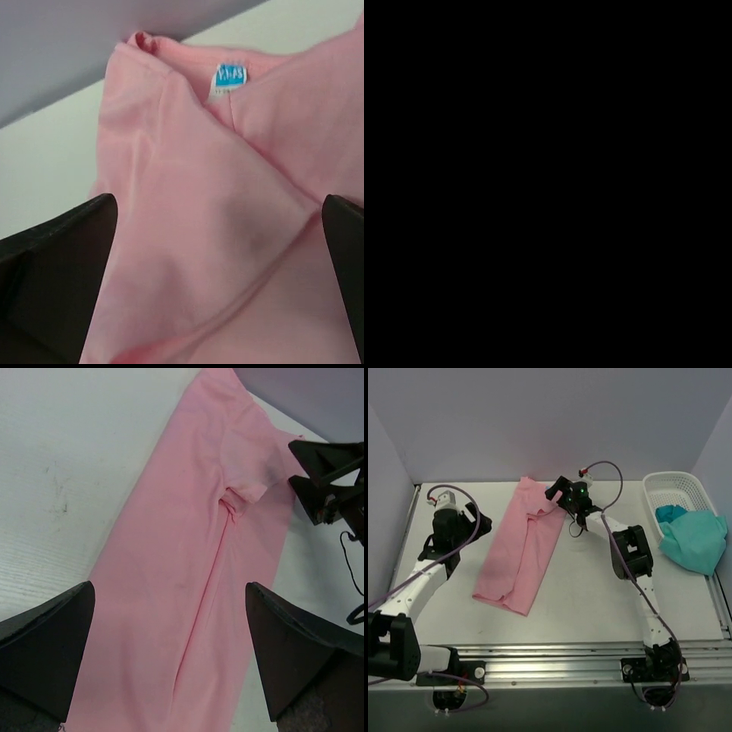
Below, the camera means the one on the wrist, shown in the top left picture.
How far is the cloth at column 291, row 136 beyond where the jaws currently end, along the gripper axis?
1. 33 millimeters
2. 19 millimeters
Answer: 1.
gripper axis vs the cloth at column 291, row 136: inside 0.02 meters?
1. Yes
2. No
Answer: 2.
